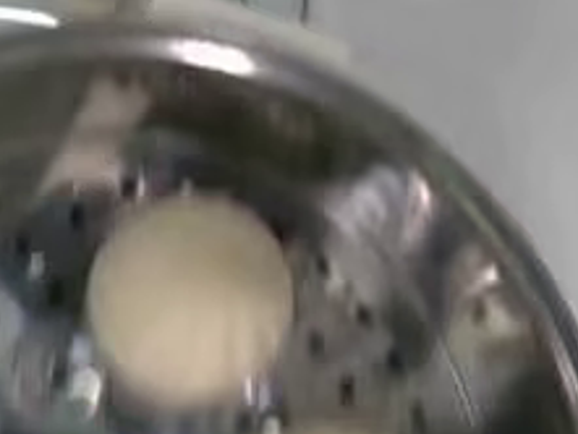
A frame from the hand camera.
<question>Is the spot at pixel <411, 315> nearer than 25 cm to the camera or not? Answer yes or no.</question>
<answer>no</answer>
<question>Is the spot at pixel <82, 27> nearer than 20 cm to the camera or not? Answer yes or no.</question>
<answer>no</answer>
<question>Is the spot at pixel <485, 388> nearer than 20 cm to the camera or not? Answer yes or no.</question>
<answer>no</answer>
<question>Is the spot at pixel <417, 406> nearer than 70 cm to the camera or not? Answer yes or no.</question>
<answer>yes</answer>
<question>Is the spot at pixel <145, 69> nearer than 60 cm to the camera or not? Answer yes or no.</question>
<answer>yes</answer>
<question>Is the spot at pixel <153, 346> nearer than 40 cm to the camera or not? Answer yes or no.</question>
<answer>yes</answer>
